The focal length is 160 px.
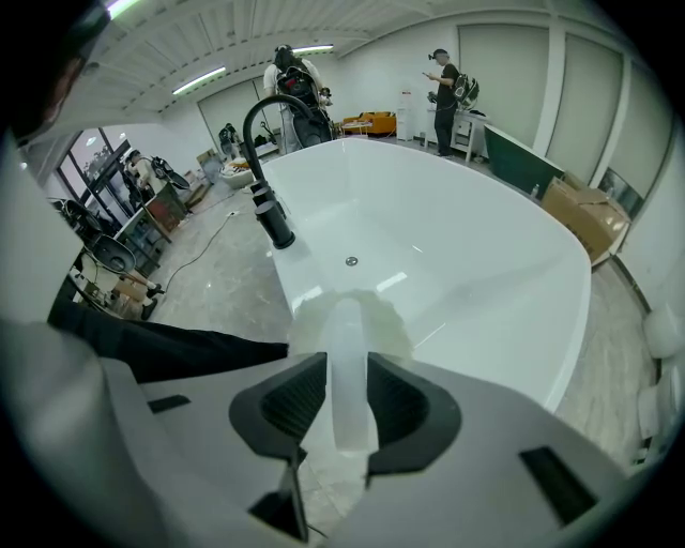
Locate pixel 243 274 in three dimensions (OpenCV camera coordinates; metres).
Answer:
(-0.764, -0.005, 1.091)

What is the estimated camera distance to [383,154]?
0.740 meters

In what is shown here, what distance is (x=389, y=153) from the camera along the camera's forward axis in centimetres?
71.0

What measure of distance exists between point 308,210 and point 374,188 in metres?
0.487

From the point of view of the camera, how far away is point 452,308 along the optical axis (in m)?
0.561

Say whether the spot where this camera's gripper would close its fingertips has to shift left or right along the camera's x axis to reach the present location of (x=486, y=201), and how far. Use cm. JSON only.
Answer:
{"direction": "right", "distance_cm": 49.9}

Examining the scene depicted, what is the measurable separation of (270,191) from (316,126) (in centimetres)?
134.5

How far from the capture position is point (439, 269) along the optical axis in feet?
2.251

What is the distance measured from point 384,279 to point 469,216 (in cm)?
44.1

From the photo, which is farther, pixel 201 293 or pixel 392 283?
pixel 201 293

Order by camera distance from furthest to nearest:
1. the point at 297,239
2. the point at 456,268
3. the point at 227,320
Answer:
the point at 227,320
the point at 456,268
the point at 297,239

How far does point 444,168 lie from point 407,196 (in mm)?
235

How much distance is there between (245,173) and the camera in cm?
226.8

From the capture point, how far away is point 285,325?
824mm

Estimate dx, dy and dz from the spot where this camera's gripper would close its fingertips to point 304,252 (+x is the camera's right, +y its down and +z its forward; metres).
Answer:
(-0.070, -0.096, 0.188)

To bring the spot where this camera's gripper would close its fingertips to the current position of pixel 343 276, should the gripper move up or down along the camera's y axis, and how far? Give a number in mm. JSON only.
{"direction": "up", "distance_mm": 46}

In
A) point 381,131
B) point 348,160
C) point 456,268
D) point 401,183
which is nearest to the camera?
point 456,268

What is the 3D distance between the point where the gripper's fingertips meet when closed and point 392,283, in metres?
0.645

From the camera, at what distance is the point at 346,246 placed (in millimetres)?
914

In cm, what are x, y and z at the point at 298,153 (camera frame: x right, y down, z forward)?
(-31.4, -80.5, 89.6)

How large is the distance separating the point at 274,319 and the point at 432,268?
874 mm

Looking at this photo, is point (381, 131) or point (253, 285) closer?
point (253, 285)

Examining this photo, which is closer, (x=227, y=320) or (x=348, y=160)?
(x=227, y=320)

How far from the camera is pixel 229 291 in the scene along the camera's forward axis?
3.323ft

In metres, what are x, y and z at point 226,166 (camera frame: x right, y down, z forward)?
(-2.200, -2.011, 2.240)

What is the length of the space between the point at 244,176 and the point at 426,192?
2.999 metres

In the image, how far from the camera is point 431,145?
8.132 feet
